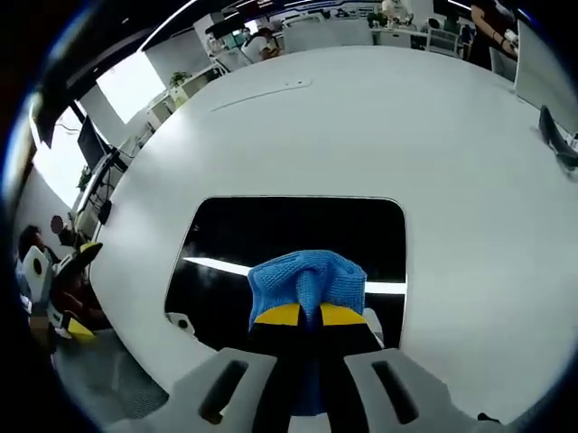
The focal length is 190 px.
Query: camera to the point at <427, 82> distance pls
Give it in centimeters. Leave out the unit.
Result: 28.1
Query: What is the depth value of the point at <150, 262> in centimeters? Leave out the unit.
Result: 20.8
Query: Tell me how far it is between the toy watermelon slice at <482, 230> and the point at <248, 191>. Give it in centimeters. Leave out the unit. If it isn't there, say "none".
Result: none
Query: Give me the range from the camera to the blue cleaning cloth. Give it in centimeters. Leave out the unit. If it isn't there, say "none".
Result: 10.7
